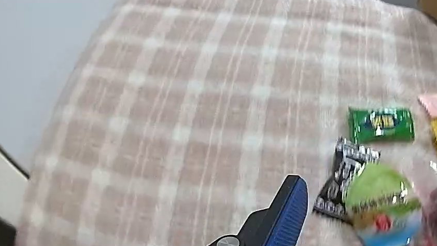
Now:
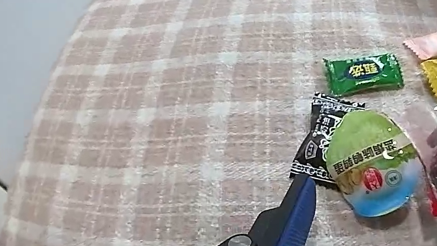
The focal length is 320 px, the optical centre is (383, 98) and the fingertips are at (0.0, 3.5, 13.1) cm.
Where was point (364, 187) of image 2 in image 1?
[375, 227]
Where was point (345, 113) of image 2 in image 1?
[364, 162]
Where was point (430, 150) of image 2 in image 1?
[431, 202]
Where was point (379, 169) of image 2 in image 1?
[389, 215]
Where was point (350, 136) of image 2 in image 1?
[368, 185]
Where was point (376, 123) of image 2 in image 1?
[390, 176]
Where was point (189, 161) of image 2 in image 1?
[224, 184]
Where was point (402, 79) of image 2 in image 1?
[413, 133]
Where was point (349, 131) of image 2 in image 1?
[367, 180]
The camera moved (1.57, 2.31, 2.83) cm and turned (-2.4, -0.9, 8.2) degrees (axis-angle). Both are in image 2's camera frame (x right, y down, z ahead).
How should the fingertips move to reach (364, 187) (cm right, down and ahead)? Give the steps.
Same point in image 1: (375, 227)
Lens distortion: small
Corrected for the turn = (375, 227) rotated by (2.4, 0.9, -8.2) degrees = (397, 211)
Shift in x = 397 - 364 = 33 px
Pixels from centre = 397 - 383 = 14 px
Depth = (focal length * move right - pixels from centre * move ahead) / shift = (320 * 1.57 - 14 * 2.83) / 33 = (502.4 - 39.62) / 33 = 462.78 / 33 = 14.0 cm
Right of the camera = (x - centre x) * depth / focal length = (364 - 383) * 14.0 / 320 = -0.8 cm
Down from the camera = (y - centre y) * depth / focal length = (187 - 98) * 14.0 / 320 = 3.9 cm
From the fingertips = (right, down, depth) - fingertips = (-0.8, 3.9, 14.0) - (0.0, 3.5, 13.1) = (-0.8, 0.4, 0.9) cm
Would the fingertips close on that exact spot? maybe
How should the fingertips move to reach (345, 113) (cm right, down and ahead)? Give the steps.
Same point in image 1: (364, 162)
Lens distortion: small
Corrected for the turn = (364, 162) rotated by (2.4, 0.9, -8.2) degrees = (377, 150)
Shift in y = 150 - 113 = 37 px
Pixels from centre = 150 - 98 = 52 px
Depth = (focal length * move down - pixels from centre * move ahead) / shift = (320 * 2.31 - 52 * 2.83) / 37 = (739.2 - 147.16) / 37 = 592.04 / 37 = 16.0 cm
Right of the camera = (x - centre x) * depth / focal length = (345 - 383) * 16.0 / 320 = -1.9 cm
Down from the camera = (y - centre y) * depth / focal length = (113 - 98) * 16.0 / 320 = 0.8 cm
From the fingertips = (right, down, depth) - fingertips = (-1.9, 0.8, 16.0) - (0.0, 3.5, 13.1) = (-1.9, -2.7, 2.9) cm
Would the fingertips close on that exact spot? no
